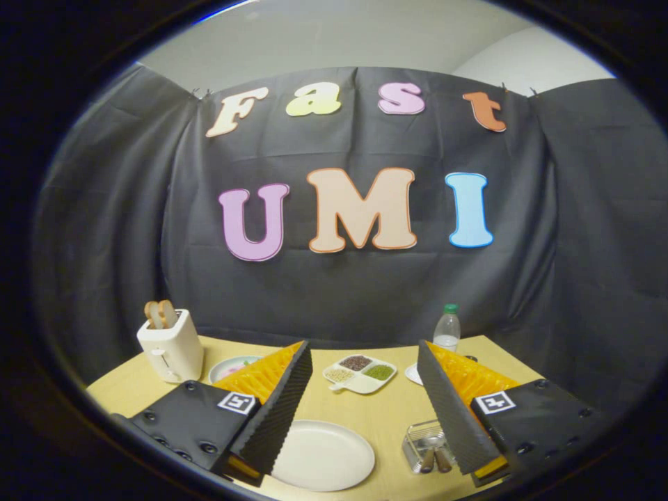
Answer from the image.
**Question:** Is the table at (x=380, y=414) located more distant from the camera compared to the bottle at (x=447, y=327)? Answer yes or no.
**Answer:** No.

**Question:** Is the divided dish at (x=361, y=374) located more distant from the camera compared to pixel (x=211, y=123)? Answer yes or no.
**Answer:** No.

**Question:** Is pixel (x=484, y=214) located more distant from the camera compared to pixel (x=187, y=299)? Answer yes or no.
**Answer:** No.

